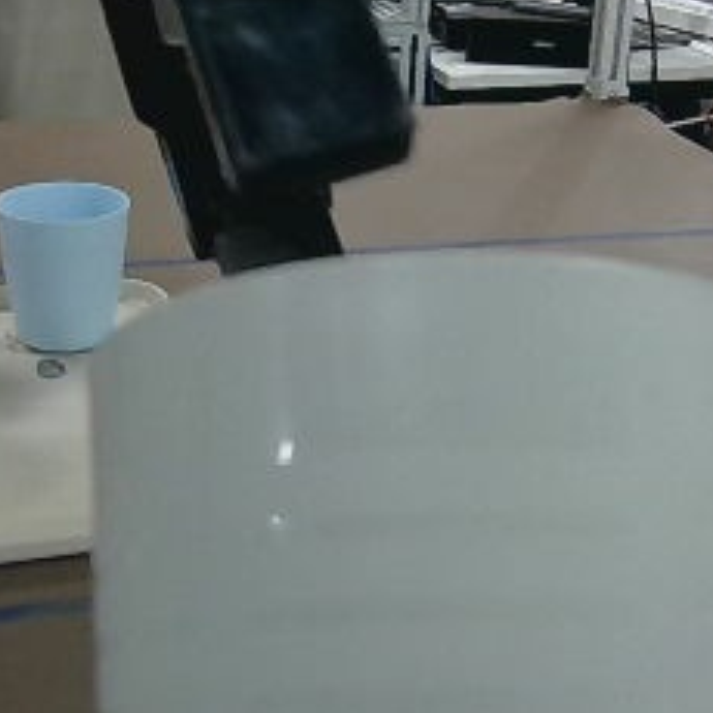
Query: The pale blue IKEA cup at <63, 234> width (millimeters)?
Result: 66 millimeters
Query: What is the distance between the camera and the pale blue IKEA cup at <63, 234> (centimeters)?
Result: 78.8 centimeters
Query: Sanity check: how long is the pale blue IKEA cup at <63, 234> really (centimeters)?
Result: 10.4 centimeters
